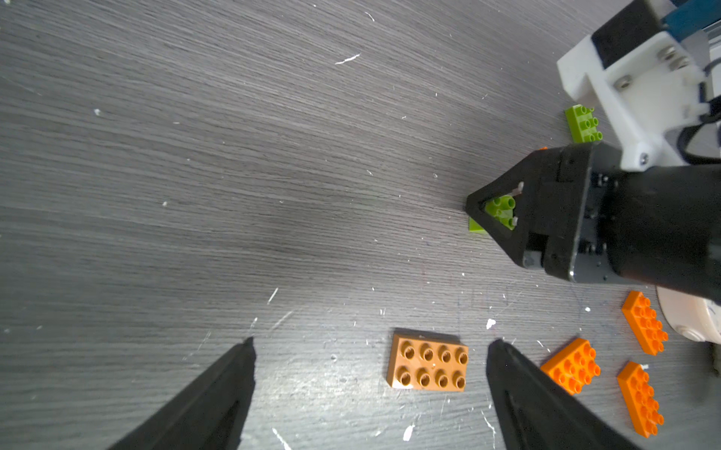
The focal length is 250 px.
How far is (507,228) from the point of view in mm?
163

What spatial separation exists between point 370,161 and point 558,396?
16.5 cm

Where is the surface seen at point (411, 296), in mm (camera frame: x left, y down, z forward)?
(-36, 58, 199)

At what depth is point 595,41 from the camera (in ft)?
0.472

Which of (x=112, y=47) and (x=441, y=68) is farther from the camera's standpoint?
(x=441, y=68)

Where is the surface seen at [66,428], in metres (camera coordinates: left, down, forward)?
(0.147, 0.097, 0.124)

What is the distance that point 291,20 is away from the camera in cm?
18.8

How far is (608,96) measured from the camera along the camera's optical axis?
135 millimetres

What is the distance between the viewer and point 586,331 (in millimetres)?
269

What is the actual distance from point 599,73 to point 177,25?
10.02 inches

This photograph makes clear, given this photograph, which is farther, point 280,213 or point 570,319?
point 570,319

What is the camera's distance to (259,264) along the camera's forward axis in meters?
0.162

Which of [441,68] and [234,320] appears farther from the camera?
[441,68]

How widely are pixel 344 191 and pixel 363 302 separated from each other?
0.077 m

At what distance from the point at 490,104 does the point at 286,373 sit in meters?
0.282

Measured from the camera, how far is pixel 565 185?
0.414ft

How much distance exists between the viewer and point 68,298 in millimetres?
129

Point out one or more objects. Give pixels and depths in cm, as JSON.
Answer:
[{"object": "brown-orange brick", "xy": [428, 364], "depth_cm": 18.8}]
